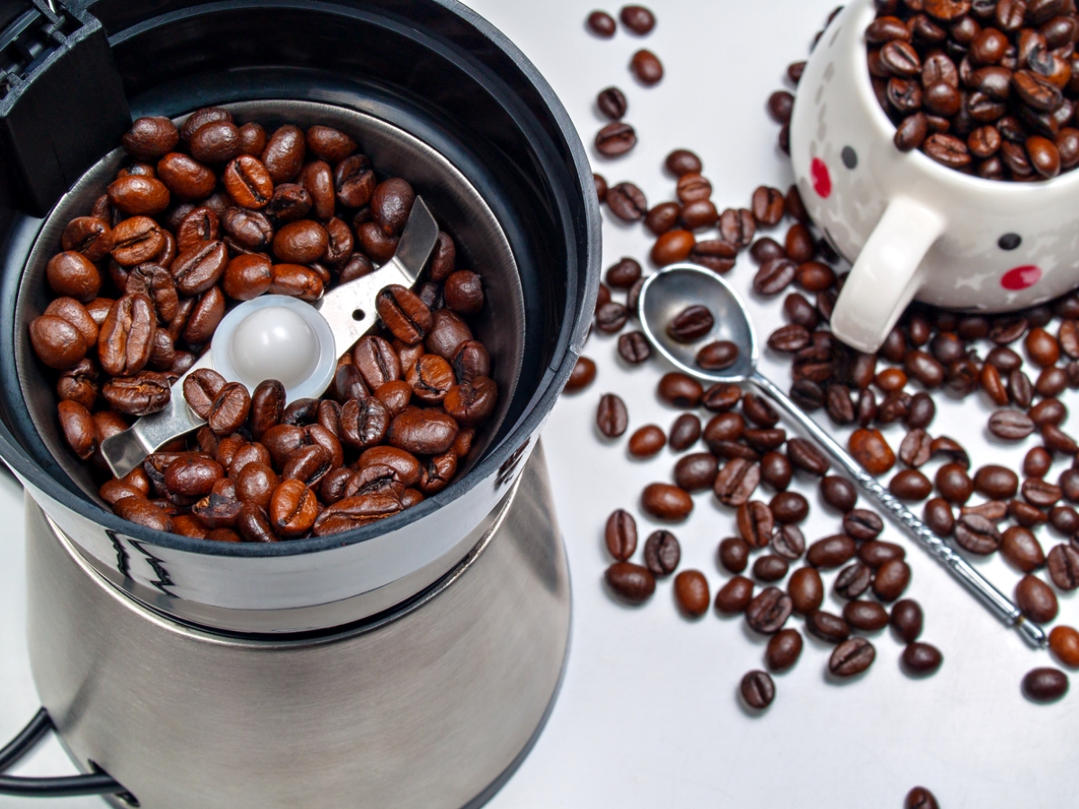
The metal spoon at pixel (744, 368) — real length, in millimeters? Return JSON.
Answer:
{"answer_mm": 126}
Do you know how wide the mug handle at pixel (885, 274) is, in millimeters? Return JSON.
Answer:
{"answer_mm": 15}
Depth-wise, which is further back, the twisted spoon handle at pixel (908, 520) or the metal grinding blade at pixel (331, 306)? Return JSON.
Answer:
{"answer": "twisted spoon handle"}
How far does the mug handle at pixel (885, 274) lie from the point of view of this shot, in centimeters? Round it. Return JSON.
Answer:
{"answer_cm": 34}
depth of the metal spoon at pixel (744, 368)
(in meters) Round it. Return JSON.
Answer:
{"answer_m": 0.37}
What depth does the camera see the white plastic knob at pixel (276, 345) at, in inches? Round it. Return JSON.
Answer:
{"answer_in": 11}
